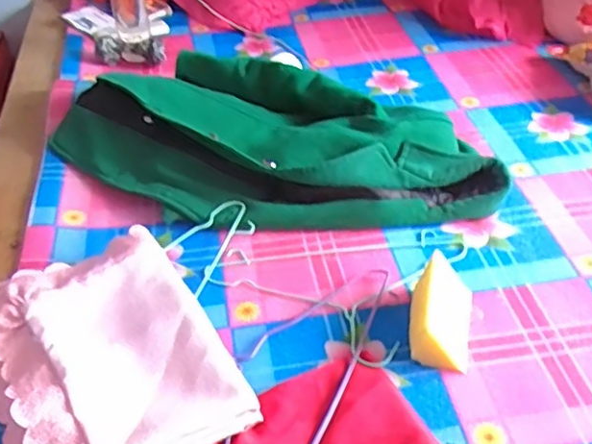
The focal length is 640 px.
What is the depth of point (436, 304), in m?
0.795
